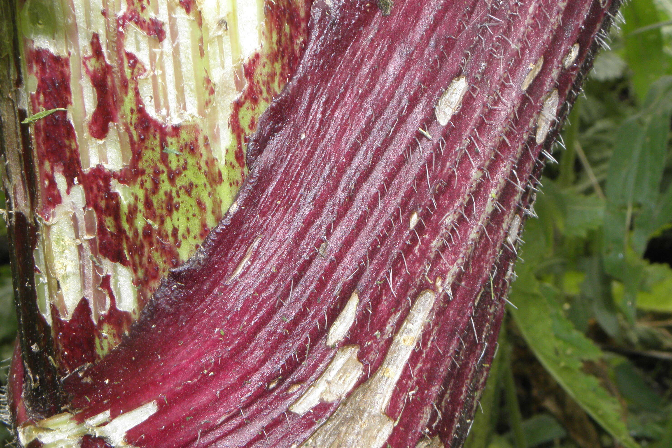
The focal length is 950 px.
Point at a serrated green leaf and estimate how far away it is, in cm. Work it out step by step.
Position in the image: (639, 179)
Edge pixels: (626, 317), (666, 77)
Span in pixels = √((666 - 626)² + (317 - 77)²) = 243 px
Physical span ≈ 7.4 cm
Distance from the camera = focal length · physical span / span in pixels = 950 · 7.4 / 243 = 28.9 cm
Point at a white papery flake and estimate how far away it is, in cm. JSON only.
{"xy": [359, 418], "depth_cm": 17.6}
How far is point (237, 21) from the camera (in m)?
0.17
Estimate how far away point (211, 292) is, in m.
0.18
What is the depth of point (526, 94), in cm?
17.9
